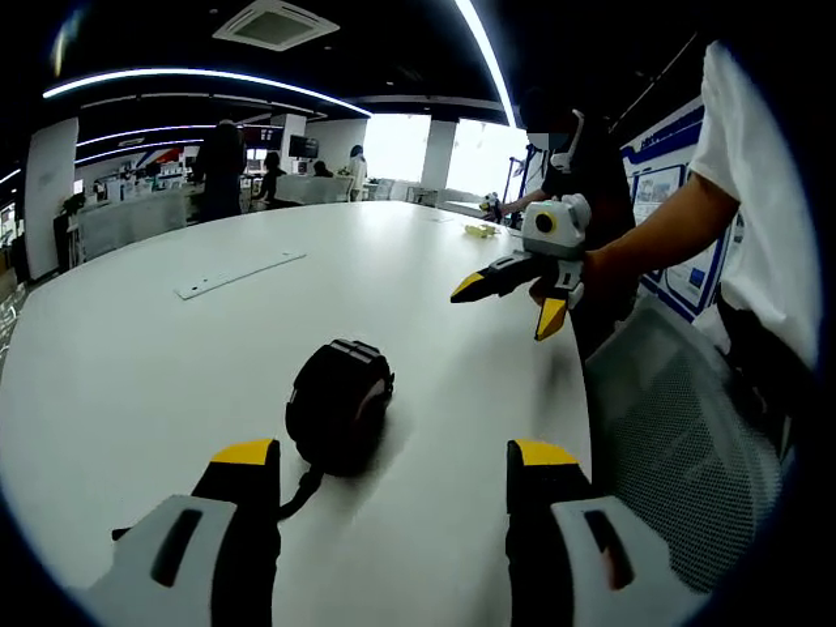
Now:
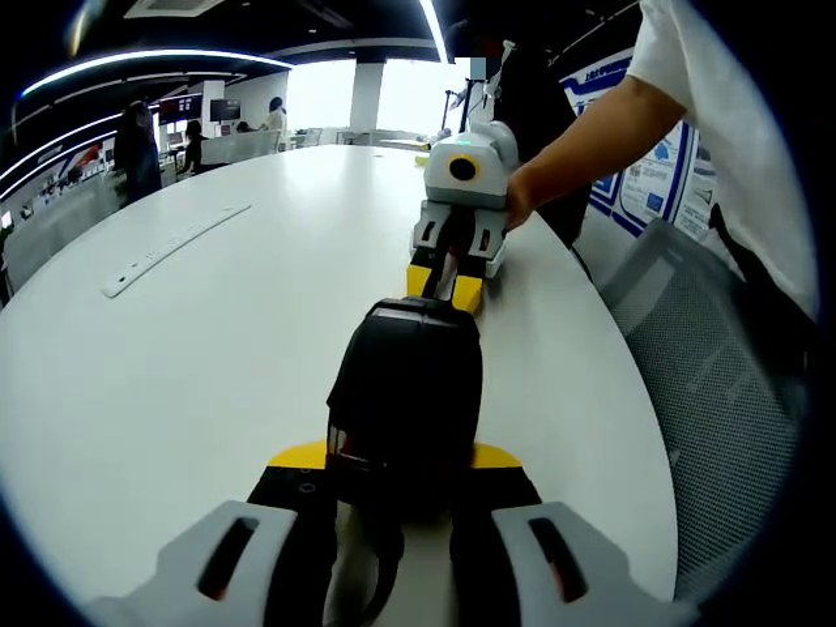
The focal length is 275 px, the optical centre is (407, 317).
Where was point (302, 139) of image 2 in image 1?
[374, 188]
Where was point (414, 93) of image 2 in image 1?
[483, 156]
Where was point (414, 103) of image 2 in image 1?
[483, 167]
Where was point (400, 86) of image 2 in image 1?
[470, 148]
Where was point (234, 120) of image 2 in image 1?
[312, 159]
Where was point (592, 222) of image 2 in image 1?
[641, 301]
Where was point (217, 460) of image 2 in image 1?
[244, 408]
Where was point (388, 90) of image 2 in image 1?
[459, 151]
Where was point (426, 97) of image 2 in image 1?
[492, 161]
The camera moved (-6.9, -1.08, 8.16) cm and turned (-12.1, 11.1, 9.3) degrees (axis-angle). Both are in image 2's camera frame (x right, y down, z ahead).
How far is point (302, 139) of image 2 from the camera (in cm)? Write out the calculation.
Match in image 1: (374, 188)
Lens distortion: too large to triangulate
Depth ≈ 410.1 cm
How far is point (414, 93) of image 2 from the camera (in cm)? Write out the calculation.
Match in image 1: (483, 156)
Lens distortion: too large to triangulate
Depth ≈ 390.8 cm
